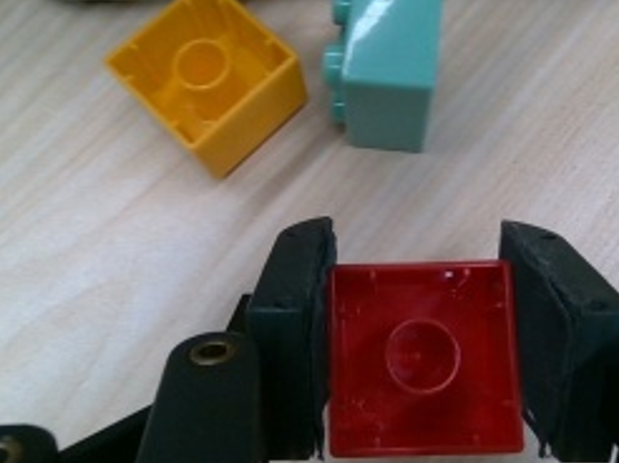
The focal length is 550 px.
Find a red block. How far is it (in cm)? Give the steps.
Position in the image: (423, 383)
Opposite edges: (422, 265), (426, 454)
Size in the image = √((426 - 422)² + (454 - 265)²) = 189 px
True size ≈ 2.9 cm
Depth = focal length × true size / size in the image = 550 × 2.9 / 189 = 8.4 cm
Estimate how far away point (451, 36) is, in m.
0.15
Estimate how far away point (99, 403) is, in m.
0.12
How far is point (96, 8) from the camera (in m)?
0.15
